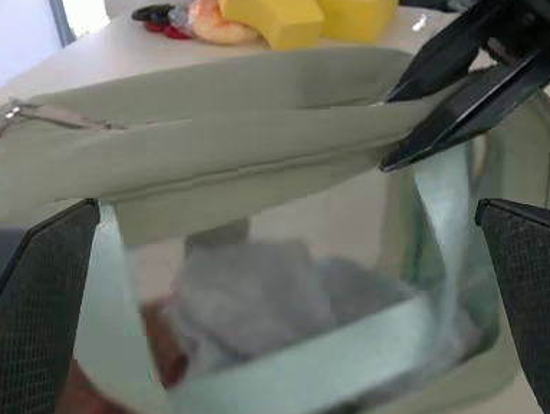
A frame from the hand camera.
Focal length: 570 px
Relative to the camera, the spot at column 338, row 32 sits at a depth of 67.3 cm.
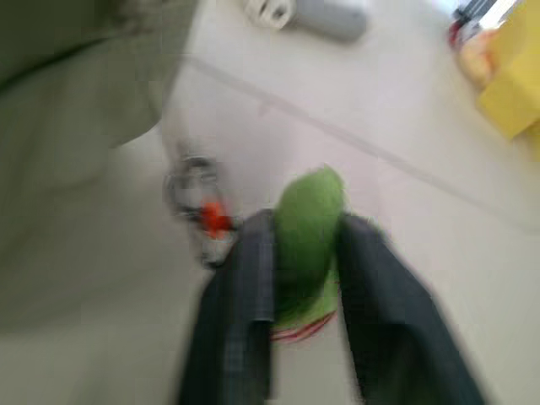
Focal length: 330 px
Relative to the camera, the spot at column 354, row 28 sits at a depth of 30.3 cm.
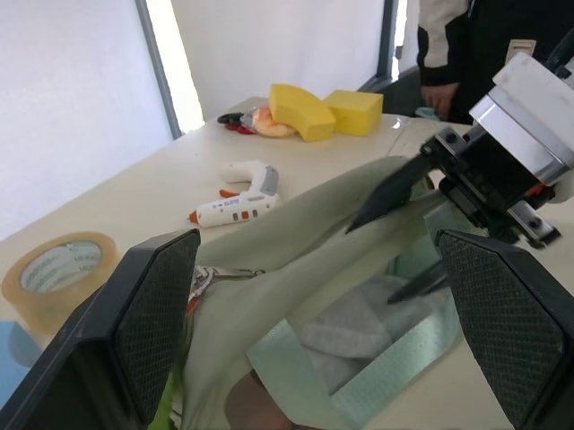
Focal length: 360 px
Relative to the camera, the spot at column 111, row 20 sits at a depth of 76.3 cm.
